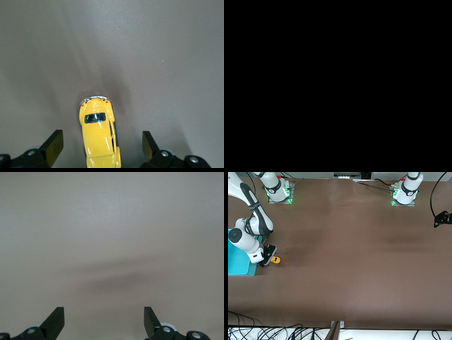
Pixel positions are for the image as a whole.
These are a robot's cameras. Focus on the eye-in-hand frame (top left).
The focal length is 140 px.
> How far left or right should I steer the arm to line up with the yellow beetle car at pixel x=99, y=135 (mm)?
6 mm left
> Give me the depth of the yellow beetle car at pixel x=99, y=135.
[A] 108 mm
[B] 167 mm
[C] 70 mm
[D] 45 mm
[B] 167 mm
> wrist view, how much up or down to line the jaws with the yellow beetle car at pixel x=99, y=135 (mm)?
3 mm down
